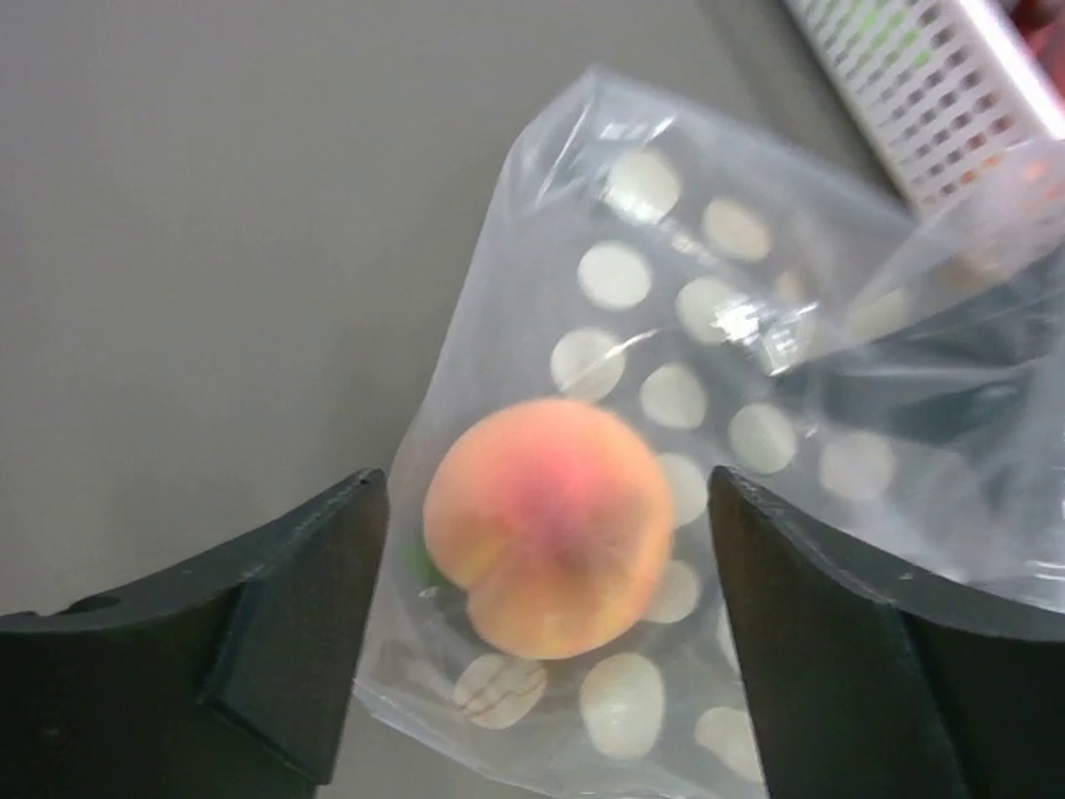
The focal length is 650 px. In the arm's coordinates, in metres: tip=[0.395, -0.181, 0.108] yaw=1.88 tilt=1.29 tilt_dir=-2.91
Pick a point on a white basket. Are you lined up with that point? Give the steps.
White basket: at (941, 82)
Where the gripper would land, going straight down: (483, 549)
Gap right in the picture ~ 0.182 m
Gap up in the picture ~ 0.200 m
Picture right, in the arm's axes = (cos(yaw), sin(yaw)) = (cos(1.88), sin(1.88)) = (-0.304, 0.953)
Picture up, in the arm's axes = (-sin(yaw), cos(yaw)) = (-0.953, -0.304)
Move = gap right * picture right + gap up * picture up = 0.182 * (-0.304, 0.953) + 0.200 * (-0.953, -0.304) = (-0.246, 0.113) m
Target = tip + move = (0.395, -0.181) + (-0.246, 0.113) = (0.149, -0.068) m
Distance to move = sqrt((-0.246)**2 + 0.113**2) = 0.271 m
Lined up (within 0.02 m)? 0.271 >= 0.02, so no
